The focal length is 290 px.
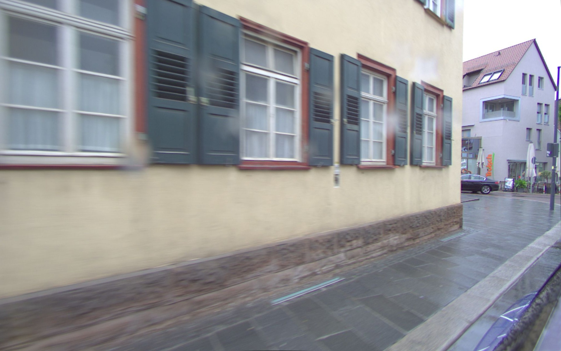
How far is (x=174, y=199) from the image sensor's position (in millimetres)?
2693

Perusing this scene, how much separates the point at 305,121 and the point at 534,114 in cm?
4092

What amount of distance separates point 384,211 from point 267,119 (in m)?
2.71

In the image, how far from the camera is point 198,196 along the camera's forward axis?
9.31 ft

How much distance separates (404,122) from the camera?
5.34 meters

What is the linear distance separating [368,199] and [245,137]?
7.87 feet

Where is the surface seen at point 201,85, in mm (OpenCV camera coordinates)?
(-728, -804, 2794)

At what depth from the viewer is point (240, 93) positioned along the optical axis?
10.1 ft

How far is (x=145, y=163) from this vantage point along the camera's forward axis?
99.9 inches

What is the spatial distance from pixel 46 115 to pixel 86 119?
27 cm

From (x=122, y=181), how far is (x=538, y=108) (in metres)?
43.9

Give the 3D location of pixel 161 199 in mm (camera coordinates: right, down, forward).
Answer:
(-1036, 236, 2609)

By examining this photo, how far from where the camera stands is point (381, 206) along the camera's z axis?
489 centimetres

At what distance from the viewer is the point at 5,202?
197 cm

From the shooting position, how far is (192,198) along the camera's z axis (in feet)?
9.23

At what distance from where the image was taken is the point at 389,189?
5085 mm

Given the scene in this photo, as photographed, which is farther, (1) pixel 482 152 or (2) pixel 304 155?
(1) pixel 482 152

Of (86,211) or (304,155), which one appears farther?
(304,155)

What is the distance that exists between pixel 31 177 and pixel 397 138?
4932 mm

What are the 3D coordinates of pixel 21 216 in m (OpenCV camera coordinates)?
(-1.77, 0.29, 2.01)

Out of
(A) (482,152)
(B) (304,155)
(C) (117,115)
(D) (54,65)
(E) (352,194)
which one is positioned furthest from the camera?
(A) (482,152)

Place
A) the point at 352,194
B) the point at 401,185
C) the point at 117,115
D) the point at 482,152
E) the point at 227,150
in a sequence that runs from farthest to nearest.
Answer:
the point at 482,152 → the point at 401,185 → the point at 352,194 → the point at 227,150 → the point at 117,115

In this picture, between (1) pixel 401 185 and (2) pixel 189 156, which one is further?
(1) pixel 401 185
